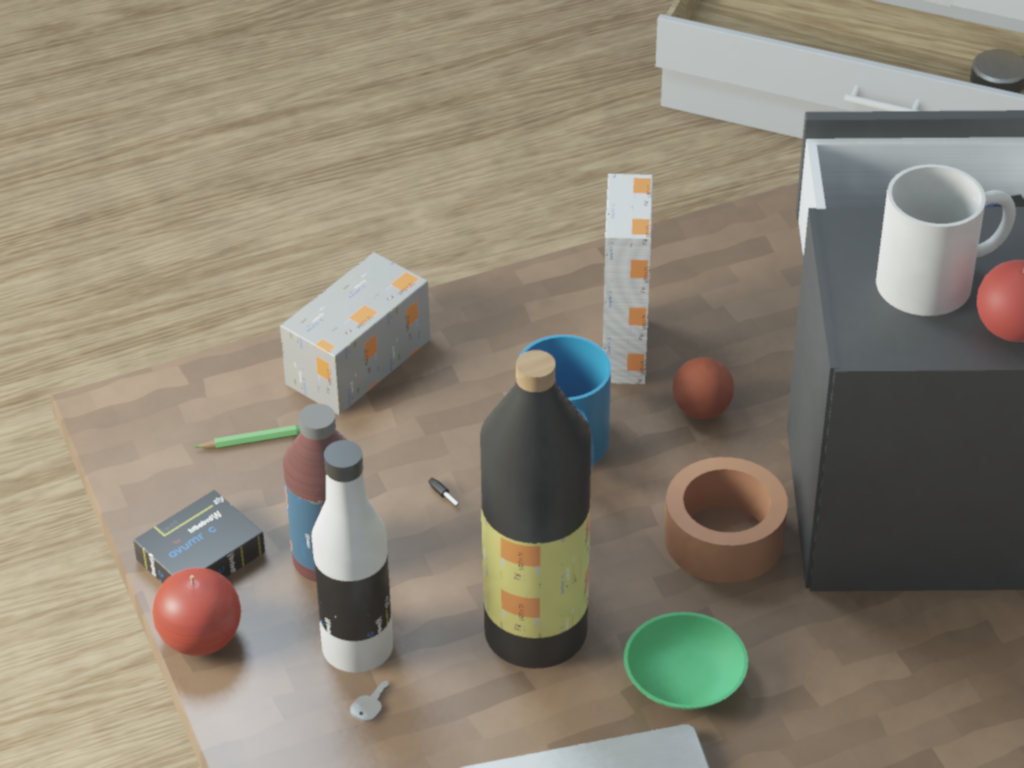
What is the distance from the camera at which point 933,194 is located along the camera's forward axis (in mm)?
2048

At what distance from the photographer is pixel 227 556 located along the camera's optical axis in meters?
2.178

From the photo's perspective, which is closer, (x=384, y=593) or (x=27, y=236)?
(x=384, y=593)

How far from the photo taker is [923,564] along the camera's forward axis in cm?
215.3

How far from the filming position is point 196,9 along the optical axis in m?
4.192

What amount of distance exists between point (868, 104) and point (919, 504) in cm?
172.8

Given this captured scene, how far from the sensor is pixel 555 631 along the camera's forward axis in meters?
2.089

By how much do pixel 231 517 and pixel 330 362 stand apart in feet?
0.593

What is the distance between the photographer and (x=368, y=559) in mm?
2025

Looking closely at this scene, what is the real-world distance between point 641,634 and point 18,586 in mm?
1379

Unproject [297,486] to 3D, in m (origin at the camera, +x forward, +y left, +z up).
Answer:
(2.112, 0.180, -0.086)

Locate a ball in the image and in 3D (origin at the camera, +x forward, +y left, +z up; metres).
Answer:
(703, 388), at (2.291, -0.174, -0.004)

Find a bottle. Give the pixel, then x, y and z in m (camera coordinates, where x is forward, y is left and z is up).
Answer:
(535, 520), at (1.991, -0.019, -0.108)

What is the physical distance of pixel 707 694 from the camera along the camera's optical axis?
6.858 ft

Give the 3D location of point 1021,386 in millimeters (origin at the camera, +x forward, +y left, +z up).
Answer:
(2007, -405, -2)

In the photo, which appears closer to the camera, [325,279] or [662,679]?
[662,679]

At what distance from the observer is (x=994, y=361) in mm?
2002

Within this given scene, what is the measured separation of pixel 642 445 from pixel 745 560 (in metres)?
0.187
